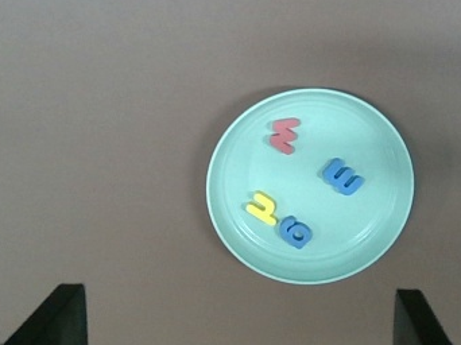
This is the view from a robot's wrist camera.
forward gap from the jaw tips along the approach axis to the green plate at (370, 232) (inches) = 14
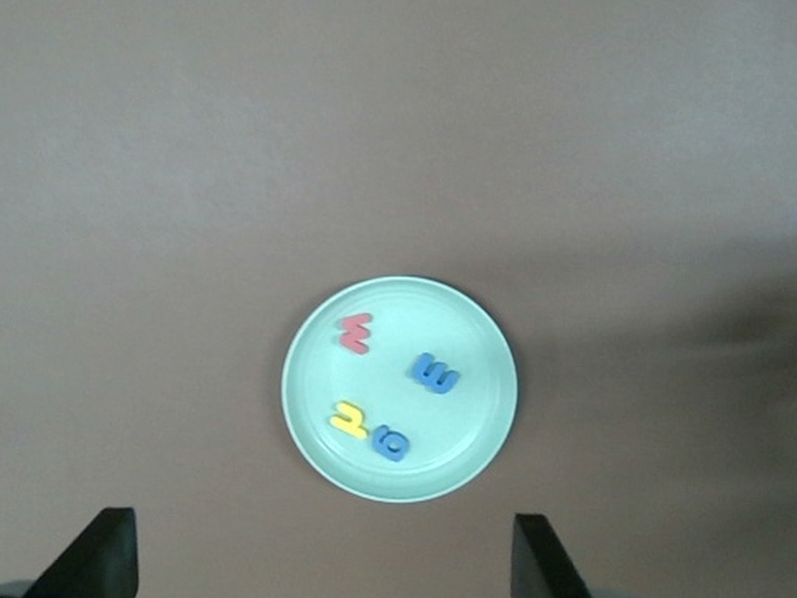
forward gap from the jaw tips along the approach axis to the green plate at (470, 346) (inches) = 15
